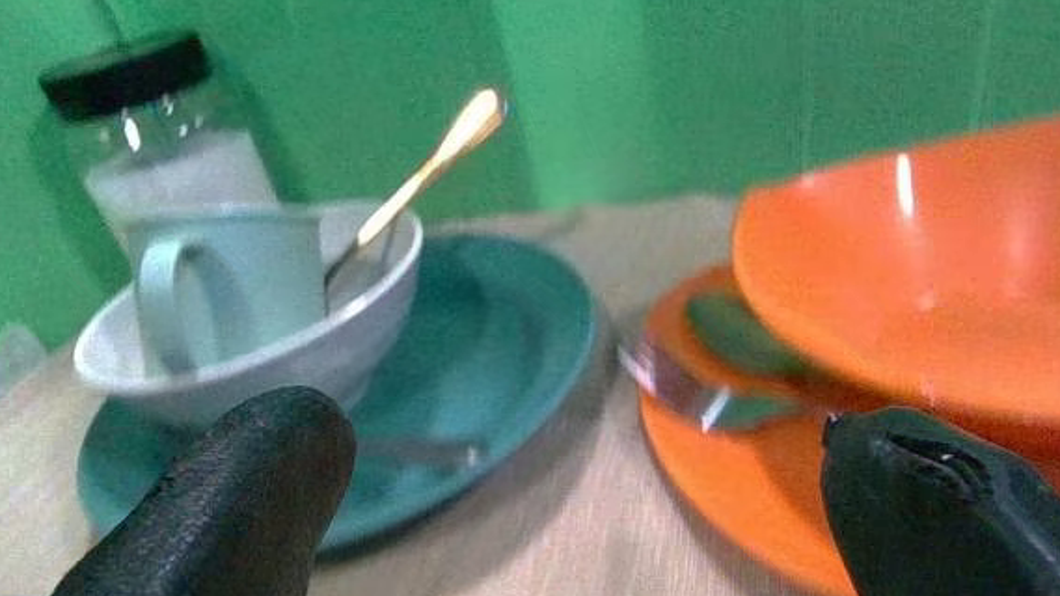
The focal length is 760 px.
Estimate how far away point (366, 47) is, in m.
0.45
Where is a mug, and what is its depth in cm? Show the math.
Pixel: (228, 274)
Edges: (134, 295), (323, 274)
Span in pixels = √((323 - 134)² + (295 - 274)²) = 190 px
Physical span ≈ 7.5 cm
Depth = focal length · physical span / span in pixels = 760 · 7.5 / 190 = 30.0 cm
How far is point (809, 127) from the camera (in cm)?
41.3
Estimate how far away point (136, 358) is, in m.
0.30
